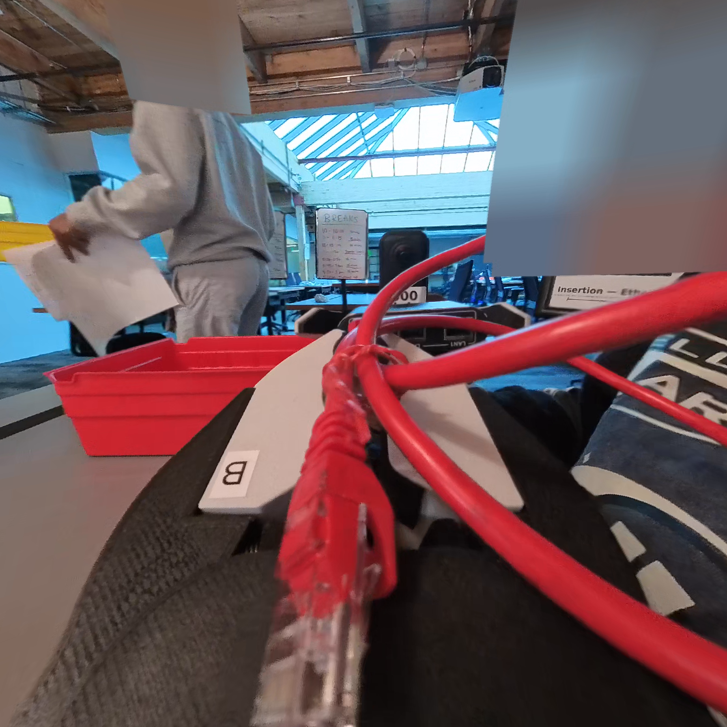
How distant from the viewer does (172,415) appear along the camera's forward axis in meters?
0.34

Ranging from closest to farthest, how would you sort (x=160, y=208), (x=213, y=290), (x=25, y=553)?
(x=25, y=553)
(x=160, y=208)
(x=213, y=290)

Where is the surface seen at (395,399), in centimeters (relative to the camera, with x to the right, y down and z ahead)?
(0.7, 0.8, 7.1)

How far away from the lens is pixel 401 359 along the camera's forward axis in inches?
3.60

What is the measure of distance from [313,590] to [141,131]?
106.0 centimetres

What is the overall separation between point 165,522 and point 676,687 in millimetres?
82

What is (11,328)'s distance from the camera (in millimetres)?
3918

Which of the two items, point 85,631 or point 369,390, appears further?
point 369,390

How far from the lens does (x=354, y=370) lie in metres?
0.08

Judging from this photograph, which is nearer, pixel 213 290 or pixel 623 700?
pixel 623 700

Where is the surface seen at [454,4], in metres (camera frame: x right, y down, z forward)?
(0.878, -3.444, 2.989)

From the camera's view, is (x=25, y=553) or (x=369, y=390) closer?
(x=369, y=390)

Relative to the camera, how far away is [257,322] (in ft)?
3.87

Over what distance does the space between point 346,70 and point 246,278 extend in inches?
162.55

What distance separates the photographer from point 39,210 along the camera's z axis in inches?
164.71

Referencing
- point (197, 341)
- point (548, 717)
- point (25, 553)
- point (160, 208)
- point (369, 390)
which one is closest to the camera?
point (548, 717)

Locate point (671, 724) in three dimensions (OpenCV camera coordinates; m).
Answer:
(0.037, 0.043, 0.038)

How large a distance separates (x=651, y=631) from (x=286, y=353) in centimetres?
51.1

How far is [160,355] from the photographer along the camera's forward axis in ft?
1.62

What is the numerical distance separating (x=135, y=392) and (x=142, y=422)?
36 mm

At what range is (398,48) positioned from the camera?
3.45 metres

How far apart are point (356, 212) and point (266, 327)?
12.236 ft

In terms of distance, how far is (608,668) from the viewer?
4.1 centimetres
